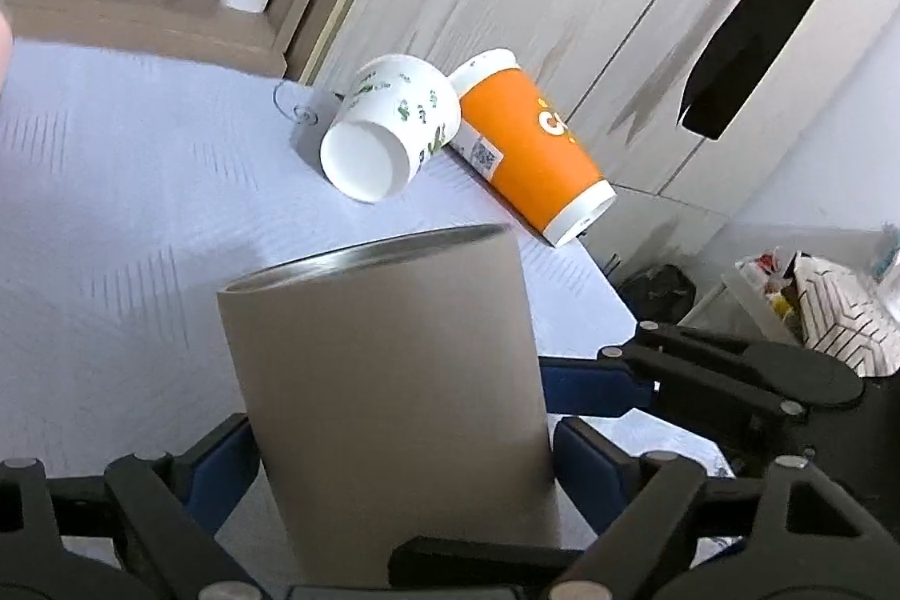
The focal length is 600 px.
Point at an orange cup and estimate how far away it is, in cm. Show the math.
Pixel: (520, 143)
Edges: (459, 67), (581, 231)
Size in pixels = sqrt((581 - 459)^2 + (231 - 67)^2) = 204 px
Real size ≈ 14.2 cm
Distance from the camera = focal length * real size / size in pixels = 600 * 14.2 / 204 = 41.8 cm
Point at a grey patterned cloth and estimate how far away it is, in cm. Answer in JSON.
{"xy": [54, 327], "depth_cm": 18.7}
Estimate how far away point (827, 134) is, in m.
1.088
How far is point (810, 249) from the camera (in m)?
1.129
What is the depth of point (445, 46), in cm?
65.1
